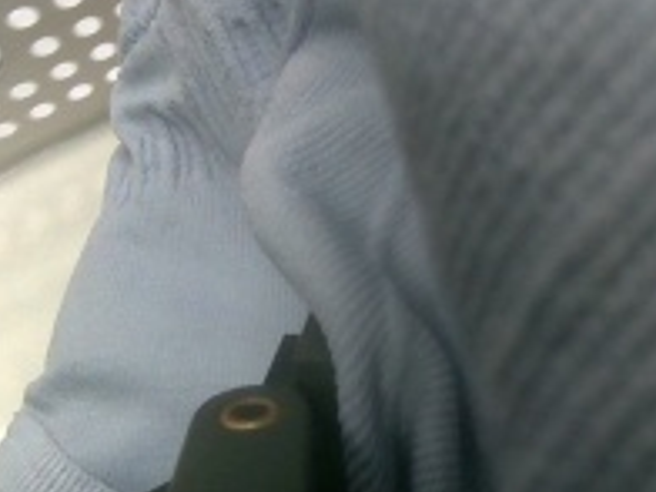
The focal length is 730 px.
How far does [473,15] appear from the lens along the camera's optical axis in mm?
66

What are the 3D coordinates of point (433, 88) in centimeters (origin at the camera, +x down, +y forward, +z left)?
(-1.5, 6.9, -1.0)

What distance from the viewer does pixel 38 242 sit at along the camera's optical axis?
29.0 centimetres

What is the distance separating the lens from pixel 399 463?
87mm

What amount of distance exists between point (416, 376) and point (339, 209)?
0.077ft

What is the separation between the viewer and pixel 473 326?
0.067 m

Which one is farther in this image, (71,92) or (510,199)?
(71,92)

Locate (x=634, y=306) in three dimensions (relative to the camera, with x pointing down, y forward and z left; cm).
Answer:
(0.5, 5.6, -2.5)

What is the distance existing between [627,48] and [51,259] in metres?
0.263

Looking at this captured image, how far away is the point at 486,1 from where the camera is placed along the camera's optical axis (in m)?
0.065

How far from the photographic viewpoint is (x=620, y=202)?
5.7cm

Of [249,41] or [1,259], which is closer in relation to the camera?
[249,41]

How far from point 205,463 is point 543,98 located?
4.7 cm

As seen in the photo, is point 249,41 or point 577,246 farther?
point 249,41

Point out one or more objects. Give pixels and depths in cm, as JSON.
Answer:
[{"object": "ribbed fabric", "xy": [594, 252], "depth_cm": 5.8}]

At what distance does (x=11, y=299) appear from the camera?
0.285m

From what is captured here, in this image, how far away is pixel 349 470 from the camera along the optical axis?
85 mm
